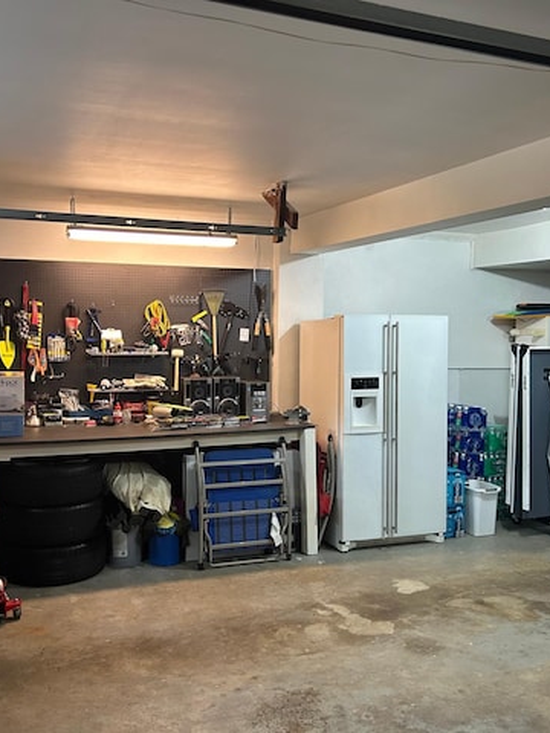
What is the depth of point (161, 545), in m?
4.879
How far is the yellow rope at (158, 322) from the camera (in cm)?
545.7
